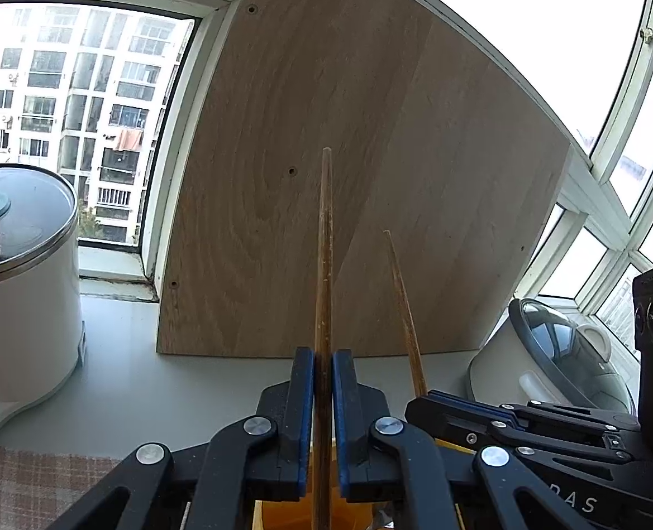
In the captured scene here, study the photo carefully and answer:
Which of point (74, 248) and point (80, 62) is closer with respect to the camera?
point (74, 248)

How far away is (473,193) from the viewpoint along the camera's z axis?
0.393 m

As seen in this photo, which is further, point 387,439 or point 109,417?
point 109,417

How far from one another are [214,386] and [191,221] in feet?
0.535

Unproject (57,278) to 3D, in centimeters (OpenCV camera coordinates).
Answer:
(-18.6, 0.8, 18.5)

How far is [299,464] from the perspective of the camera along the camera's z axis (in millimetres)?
70

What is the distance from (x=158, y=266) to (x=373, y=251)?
243mm

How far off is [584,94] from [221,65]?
2.597 feet

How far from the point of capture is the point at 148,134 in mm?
326

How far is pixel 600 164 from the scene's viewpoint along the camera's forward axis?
66.4 centimetres

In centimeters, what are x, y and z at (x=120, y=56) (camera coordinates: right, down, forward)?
(-21.0, -21.6, 25.9)

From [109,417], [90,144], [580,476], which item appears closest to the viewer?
[580,476]

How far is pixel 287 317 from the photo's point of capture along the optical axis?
360mm

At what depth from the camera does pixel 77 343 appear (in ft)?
0.787

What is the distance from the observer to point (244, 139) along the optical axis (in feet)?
0.849

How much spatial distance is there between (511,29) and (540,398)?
21.52 inches

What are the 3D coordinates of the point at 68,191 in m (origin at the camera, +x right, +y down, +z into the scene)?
(-0.207, -0.061, 0.216)

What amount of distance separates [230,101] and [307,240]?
0.147 metres

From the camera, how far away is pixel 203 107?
0.763ft

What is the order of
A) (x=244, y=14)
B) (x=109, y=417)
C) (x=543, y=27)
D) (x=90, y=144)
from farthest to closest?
1. (x=543, y=27)
2. (x=90, y=144)
3. (x=109, y=417)
4. (x=244, y=14)

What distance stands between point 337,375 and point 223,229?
0.216 metres

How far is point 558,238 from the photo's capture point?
30.50 inches
